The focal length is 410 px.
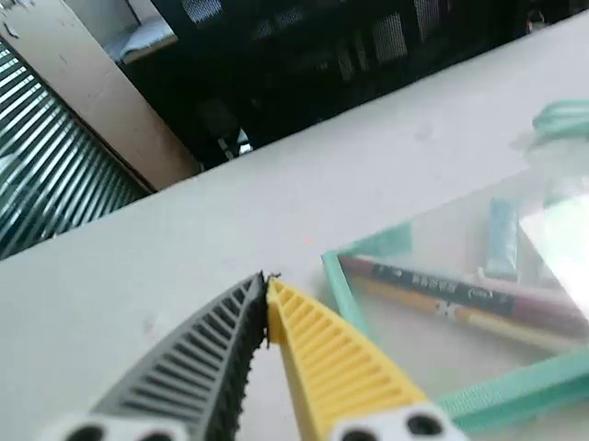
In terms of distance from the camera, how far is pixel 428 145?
0.387m

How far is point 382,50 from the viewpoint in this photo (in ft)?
1.888

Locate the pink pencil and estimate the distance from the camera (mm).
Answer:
(460, 288), 248 mm

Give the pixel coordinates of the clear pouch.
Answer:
(342, 292)

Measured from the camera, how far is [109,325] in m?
0.387

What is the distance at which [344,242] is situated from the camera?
13.00 inches

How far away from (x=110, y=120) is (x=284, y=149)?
3.000 feet

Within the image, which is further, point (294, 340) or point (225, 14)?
point (225, 14)

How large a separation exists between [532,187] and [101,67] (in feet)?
4.306

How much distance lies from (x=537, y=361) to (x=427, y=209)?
0.470 ft

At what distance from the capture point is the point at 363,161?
41.4 cm

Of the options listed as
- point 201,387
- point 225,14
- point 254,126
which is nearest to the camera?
point 201,387

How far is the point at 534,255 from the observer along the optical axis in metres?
0.246

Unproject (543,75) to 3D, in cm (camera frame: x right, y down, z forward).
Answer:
(23.7, -13.8, 39.7)

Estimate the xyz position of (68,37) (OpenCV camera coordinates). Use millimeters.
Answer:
(-632, -515, 1168)

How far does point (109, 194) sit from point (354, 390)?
1147 mm

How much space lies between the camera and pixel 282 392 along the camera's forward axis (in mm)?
249

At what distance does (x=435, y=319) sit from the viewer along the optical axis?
240 millimetres

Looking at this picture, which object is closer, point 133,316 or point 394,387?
point 394,387
